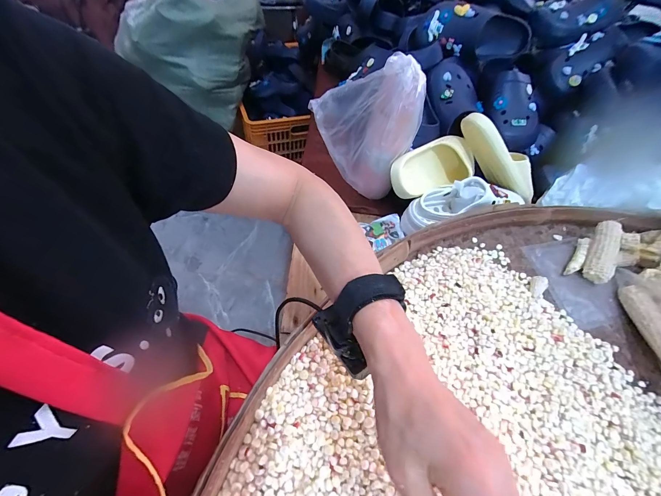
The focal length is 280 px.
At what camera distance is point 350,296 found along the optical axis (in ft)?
0.727

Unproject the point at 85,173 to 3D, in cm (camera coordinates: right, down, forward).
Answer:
(-13.0, -4.0, 15.0)

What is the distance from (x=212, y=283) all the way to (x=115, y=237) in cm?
103.9

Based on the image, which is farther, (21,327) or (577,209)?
(577,209)

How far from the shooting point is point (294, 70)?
1.375m

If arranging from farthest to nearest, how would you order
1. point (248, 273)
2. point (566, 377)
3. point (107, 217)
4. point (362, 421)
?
point (248, 273)
point (566, 377)
point (362, 421)
point (107, 217)

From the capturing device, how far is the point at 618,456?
0.351 m

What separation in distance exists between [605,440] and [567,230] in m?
0.363

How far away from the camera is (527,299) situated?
454 mm

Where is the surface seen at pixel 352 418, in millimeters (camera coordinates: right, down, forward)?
(27, 204, 338)

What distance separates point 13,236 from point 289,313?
353 mm

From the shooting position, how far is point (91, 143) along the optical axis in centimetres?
14.7

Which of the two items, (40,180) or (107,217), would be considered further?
(107,217)

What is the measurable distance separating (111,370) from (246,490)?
228mm

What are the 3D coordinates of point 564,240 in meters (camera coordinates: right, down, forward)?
(0.450, -0.015, 0.543)

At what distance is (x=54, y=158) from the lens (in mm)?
139

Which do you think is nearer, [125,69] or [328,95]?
[125,69]

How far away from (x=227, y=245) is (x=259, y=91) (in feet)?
2.461

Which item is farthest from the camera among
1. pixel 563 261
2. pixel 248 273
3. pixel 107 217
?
pixel 248 273

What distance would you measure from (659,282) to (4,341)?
711 millimetres

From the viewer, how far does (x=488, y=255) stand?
0.511 metres

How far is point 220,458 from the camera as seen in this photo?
28.9cm

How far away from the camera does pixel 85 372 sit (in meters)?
0.148
